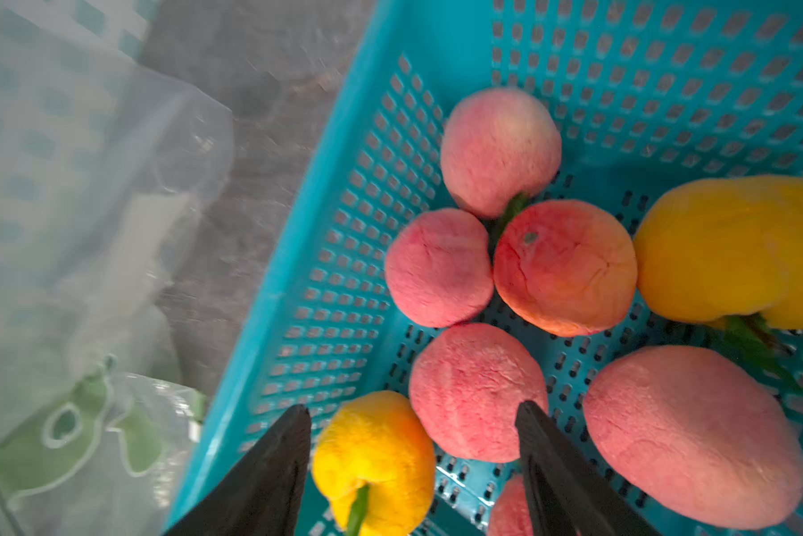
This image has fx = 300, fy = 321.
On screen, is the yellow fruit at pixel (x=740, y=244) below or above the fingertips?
The yellow fruit at pixel (x=740, y=244) appears above the fingertips in the image.
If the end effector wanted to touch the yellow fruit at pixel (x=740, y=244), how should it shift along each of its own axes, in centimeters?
In the gripper's own frame, the offset from the fingertips to the yellow fruit at pixel (x=740, y=244) is 13.3 centimetres right, 3.9 centimetres up and 4.9 centimetres forward.
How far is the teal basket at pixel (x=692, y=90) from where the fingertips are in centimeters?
I estimate 18.9 centimetres.
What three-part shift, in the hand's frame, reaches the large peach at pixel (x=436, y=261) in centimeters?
Approximately 1.3 centimetres right, 1.5 centimetres up and 8.1 centimetres forward.
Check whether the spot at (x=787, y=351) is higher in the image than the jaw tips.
Yes.
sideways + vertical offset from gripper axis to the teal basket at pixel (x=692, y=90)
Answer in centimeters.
To center the teal basket at pixel (x=692, y=90) on the tool axis, the gripper moves 13.3 centimetres right and 9.1 centimetres up.
